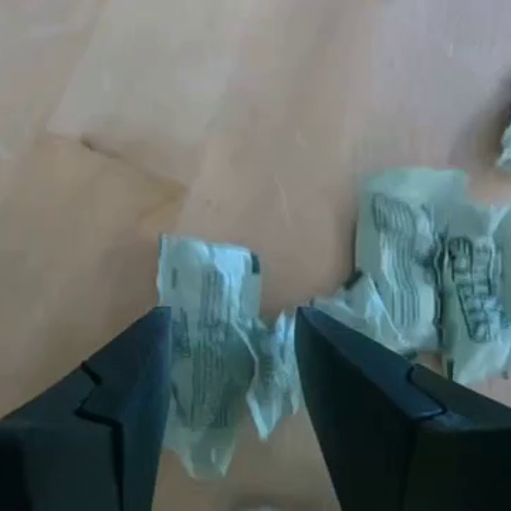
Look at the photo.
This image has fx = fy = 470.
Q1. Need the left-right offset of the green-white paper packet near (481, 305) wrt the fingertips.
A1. right 0.072 m

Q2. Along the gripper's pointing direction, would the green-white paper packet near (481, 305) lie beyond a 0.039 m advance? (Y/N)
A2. N

